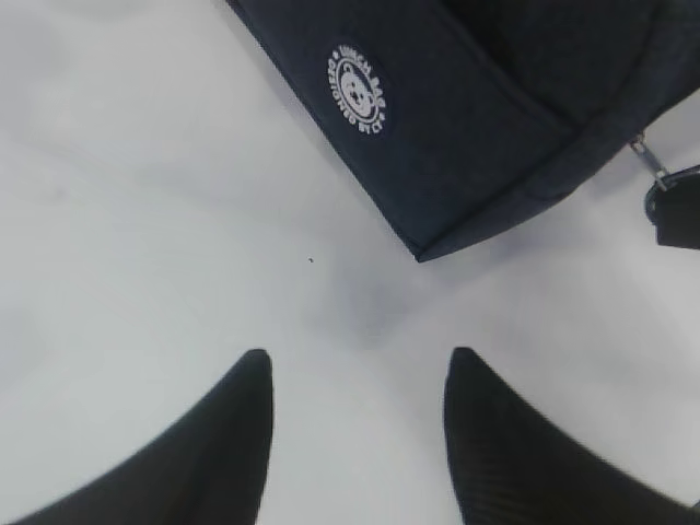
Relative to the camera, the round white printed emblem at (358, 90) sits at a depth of 7.6 inches.
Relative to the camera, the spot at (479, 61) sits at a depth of 5.6 inches.
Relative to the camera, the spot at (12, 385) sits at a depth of 8.4 inches.
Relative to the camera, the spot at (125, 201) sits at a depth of 9.4 inches.
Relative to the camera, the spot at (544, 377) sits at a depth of 9.7 inches.
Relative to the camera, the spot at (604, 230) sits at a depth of 10.6 inches.
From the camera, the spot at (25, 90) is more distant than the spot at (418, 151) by 2.3 inches.
